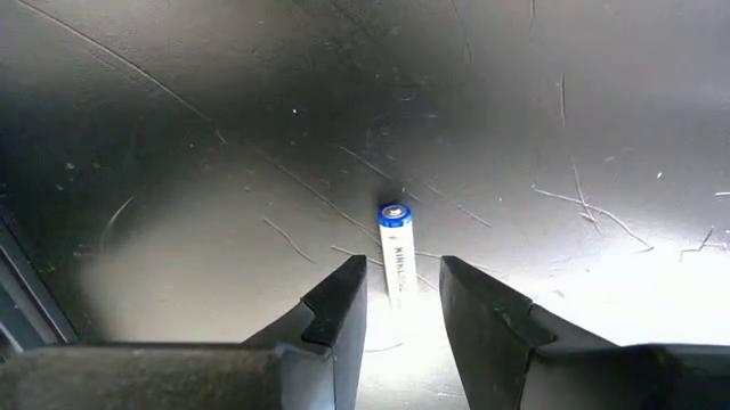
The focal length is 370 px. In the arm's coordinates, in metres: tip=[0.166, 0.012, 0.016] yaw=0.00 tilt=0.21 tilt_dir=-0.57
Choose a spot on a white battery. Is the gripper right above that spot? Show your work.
White battery: at (395, 246)
Where the gripper would land: (393, 253)
Gap right in the picture ≈ 0.000 m
Gap up in the picture ≈ 0.003 m
Picture right, in the arm's axes = (cos(yaw), sin(yaw)) = (cos(0.00), sin(0.00)) = (1.000, 0.000)
Picture up, in the arm's axes = (-sin(yaw), cos(yaw)) = (0.000, 1.000)
Move = gap right × picture right + gap up × picture up = 0.000 × (1.000, 0.000) + 0.003 × (0.000, 1.000) = (0.000, 0.003) m
Target = tip + move = (0.166, 0.012) + (0.000, 0.003) = (0.166, 0.015) m
Length of the move = √(0.000² + 0.003²) = 0.003 m
Lined up (within 0.02 m)? 0.003 < 0.02, so yes
